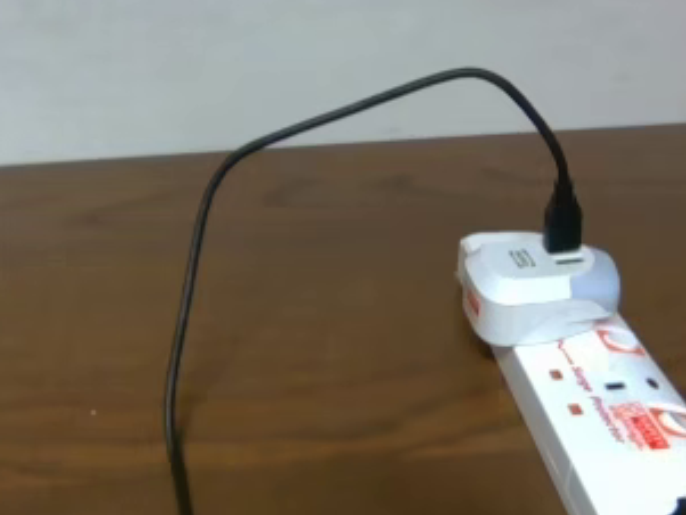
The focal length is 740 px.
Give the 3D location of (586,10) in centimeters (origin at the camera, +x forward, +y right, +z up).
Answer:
(61.1, 19.9, 20.3)

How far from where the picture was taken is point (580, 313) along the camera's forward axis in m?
0.346

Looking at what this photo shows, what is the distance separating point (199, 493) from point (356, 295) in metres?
0.158

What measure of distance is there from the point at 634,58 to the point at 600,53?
31 mm

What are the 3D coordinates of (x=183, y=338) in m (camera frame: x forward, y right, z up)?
(0.390, -0.085, -0.043)

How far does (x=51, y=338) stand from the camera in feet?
1.317

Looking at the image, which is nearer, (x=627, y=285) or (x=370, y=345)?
(x=370, y=345)

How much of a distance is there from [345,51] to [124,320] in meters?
0.304

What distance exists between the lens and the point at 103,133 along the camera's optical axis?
605mm

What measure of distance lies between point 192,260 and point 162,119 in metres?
0.214

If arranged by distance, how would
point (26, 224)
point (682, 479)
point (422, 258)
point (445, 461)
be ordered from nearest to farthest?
point (682, 479)
point (445, 461)
point (422, 258)
point (26, 224)

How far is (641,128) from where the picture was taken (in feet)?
2.059

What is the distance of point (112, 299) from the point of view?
16.94 inches

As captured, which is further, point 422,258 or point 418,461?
point 422,258

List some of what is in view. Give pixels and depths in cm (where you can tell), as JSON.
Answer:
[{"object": "cable", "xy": [176, 368]}, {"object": "strip", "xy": [602, 422], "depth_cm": 30.7}]

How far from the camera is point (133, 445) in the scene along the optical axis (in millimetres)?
331

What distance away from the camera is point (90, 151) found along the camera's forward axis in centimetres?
61.1

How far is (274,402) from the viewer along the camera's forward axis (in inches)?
13.98
